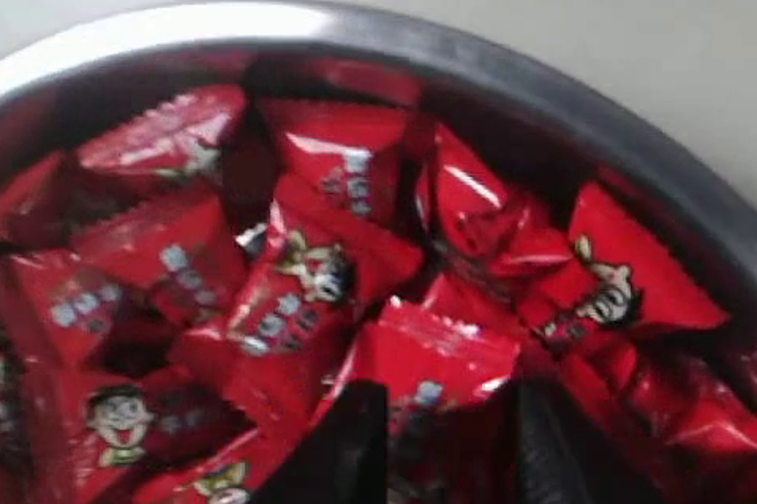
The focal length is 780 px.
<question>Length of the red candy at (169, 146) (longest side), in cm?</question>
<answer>3.0 centimetres</answer>
